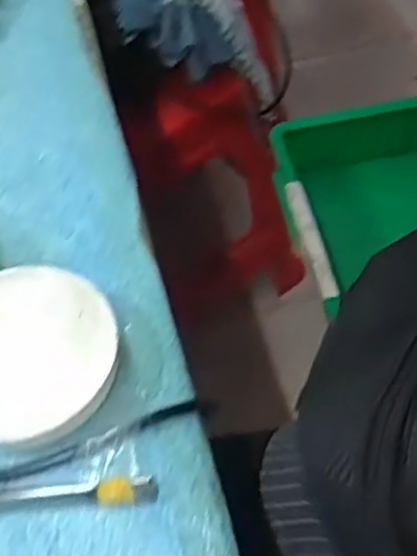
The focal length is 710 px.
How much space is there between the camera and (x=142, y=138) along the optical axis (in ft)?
3.02

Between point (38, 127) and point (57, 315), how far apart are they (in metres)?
0.18

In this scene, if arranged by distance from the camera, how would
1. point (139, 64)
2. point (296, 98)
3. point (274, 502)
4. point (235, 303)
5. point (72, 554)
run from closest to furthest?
point (72, 554)
point (274, 502)
point (139, 64)
point (235, 303)
point (296, 98)

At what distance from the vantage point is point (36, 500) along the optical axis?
1.215 ft

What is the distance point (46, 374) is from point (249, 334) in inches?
32.45

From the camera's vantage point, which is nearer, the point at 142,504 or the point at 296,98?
the point at 142,504

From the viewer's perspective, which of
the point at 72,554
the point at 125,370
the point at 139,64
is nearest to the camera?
the point at 72,554

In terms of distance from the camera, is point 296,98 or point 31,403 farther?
point 296,98

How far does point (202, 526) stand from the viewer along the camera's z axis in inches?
14.38

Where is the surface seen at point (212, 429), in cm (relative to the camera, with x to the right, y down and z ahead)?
(0.7, 24.3, 115.7)

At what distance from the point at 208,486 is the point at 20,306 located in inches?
5.78

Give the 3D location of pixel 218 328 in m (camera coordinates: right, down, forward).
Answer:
(0.017, 0.085, 1.200)

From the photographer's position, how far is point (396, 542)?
24.2cm

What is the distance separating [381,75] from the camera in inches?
61.14

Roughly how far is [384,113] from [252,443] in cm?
42.4

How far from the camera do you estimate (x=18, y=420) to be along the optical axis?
1.278ft

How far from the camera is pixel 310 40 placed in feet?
5.60

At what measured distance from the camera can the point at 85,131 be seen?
522 mm

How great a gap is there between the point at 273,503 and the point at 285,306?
71.9cm

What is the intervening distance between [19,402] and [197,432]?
9.9 cm

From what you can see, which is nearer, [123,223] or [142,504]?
[142,504]

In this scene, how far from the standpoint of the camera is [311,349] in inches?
47.46

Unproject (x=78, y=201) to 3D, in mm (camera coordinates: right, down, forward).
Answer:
(-89, -53, 490)
